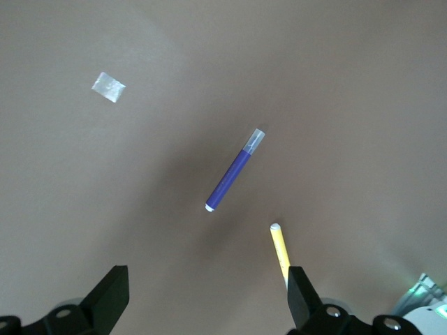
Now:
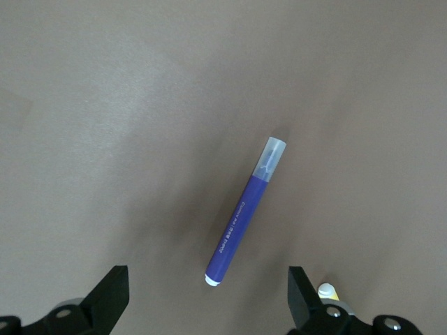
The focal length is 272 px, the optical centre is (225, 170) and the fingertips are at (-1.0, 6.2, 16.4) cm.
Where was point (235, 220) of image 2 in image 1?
[228, 174]
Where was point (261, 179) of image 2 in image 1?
[247, 152]
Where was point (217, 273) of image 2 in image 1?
[213, 203]
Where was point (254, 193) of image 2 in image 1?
[242, 160]
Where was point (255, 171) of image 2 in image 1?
[245, 147]
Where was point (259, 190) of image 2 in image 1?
[245, 158]
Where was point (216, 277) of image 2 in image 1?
[212, 205]
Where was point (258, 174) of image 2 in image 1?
[245, 149]
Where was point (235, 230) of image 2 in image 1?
[227, 180]
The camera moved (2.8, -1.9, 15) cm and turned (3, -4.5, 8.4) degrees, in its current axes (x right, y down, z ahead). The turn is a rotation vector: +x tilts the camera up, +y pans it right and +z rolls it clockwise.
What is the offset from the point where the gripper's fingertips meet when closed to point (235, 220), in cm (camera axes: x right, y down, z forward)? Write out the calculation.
In image 1: (228, 174)
Lens distortion: small
Without the rotation = (228, 174) rotated by (-3, 4.5, -8.4) degrees = (251, 186)
Disparity in y = 186 - 220 = -34 px
Pixels from centre = 186 - 170 = 16 px
Depth = (focal length * move down - pixels from centre * move ahead) / disparity = (272 * (-1.9) - 16 * 15) / (-34) = (-516.8 - 240) / (-34) = -756.8 / (-34) = 22.3 cm
Right of the camera = (x - centre x) * depth / focal length = (235 - 225) * 22.3 / 272 = 0.8 cm
Down from the camera = (y - centre y) * depth / focal length = (220 - 170) * 22.3 / 272 = 4.1 cm
From the fingertips = (right, down, depth) - fingertips = (0.8, 4.1, 22.3) - (-1.0, 6.2, 16.4) = (1.8, -2.1, 5.9) cm
Between the fingers? no
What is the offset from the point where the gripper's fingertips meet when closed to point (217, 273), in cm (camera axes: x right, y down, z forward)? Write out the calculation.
In image 1: (213, 203)
Lens distortion: small
Without the rotation = (213, 203) rotated by (-3, 4.5, -8.4) degrees = (240, 217)
Disparity in y = 217 - 273 = -56 px
Pixels from centre = 217 - 170 = 47 px
Depth = (focal length * move down - pixels from centre * move ahead) / disparity = (272 * (-1.9) - 47 * 15) / (-56) = (-516.8 - 705) / (-56) = -1221.8 / (-56) = 21.8 cm
Right of the camera = (x - centre x) * depth / focal length = (217 - 225) * 21.8 / 272 = -0.6 cm
Down from the camera = (y - centre y) * depth / focal length = (273 - 170) * 21.8 / 272 = 8.3 cm
From the fingertips = (right, down, depth) - fingertips = (-0.6, 8.3, 21.8) - (-1.0, 6.2, 16.4) = (0.4, 2.1, 5.4) cm
Between the fingers? no
